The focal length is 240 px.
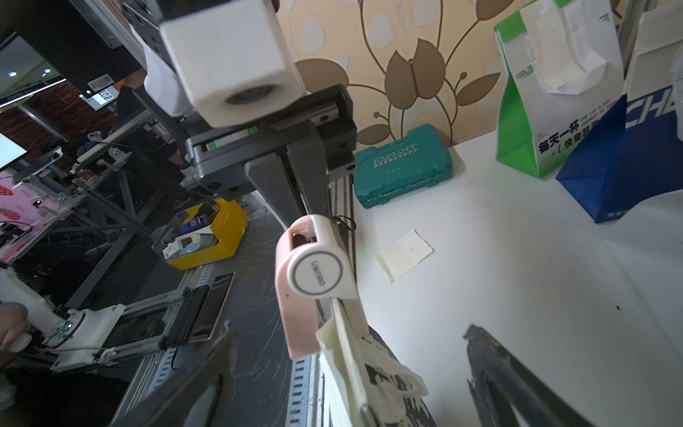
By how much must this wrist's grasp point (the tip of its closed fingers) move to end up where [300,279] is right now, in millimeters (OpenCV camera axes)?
(-20, -24, 3)

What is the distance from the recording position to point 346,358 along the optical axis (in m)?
0.087

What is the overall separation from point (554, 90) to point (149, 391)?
1008mm

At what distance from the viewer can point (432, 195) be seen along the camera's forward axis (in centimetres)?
56.4

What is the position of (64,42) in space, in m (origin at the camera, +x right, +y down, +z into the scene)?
(-0.662, -0.361, 0.559)

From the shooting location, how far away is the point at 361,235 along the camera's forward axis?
57.9cm

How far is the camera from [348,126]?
0.170m

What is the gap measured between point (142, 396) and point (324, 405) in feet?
1.587

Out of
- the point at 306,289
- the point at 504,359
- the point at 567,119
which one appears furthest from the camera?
the point at 567,119

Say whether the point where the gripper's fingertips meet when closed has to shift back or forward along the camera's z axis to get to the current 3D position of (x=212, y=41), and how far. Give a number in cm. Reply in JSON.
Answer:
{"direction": "back", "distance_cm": 2.3}

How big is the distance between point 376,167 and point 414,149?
4.14 inches

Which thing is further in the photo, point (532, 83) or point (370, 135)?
point (370, 135)

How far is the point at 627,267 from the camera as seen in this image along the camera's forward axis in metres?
0.334

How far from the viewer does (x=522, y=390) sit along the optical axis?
68mm

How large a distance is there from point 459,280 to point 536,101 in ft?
1.032

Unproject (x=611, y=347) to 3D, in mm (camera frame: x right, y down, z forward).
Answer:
(326, 160, 295)

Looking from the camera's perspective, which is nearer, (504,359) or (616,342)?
(504,359)

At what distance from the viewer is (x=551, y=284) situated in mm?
360

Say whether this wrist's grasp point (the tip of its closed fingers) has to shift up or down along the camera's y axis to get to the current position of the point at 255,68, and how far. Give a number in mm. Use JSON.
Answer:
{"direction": "up", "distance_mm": 93}

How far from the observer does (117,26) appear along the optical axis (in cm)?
52.9

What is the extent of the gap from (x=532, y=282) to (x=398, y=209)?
0.285 metres

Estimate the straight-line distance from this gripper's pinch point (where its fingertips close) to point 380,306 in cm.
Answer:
38.1

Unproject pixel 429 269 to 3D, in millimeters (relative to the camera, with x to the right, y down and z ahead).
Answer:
(157, 107, 454)

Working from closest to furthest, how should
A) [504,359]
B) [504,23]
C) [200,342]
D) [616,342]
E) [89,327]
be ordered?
[504,359] < [616,342] < [504,23] < [200,342] < [89,327]

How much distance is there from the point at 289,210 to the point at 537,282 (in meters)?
0.409

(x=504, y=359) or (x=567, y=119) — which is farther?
(x=567, y=119)

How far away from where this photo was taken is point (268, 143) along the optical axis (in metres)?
0.150
